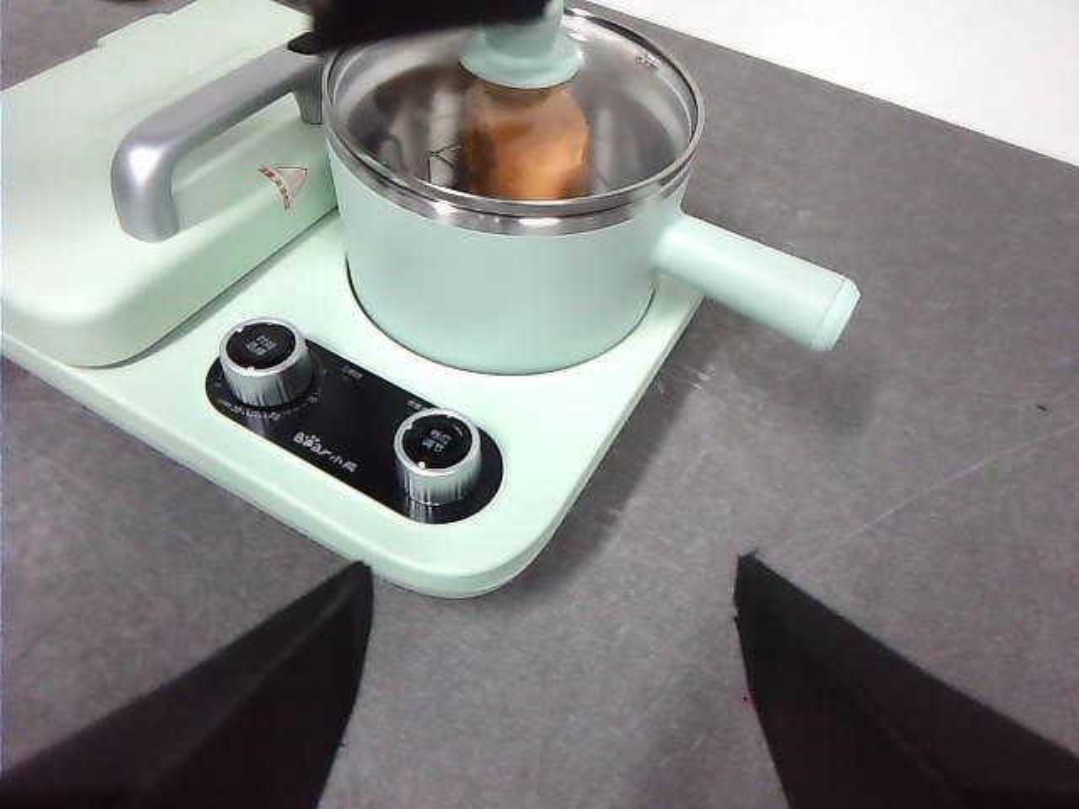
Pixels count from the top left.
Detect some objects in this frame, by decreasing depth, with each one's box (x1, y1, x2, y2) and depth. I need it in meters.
- orange-brown food item: [464, 79, 590, 199]; 0.312 m
- light green pot: [322, 10, 858, 374]; 0.298 m

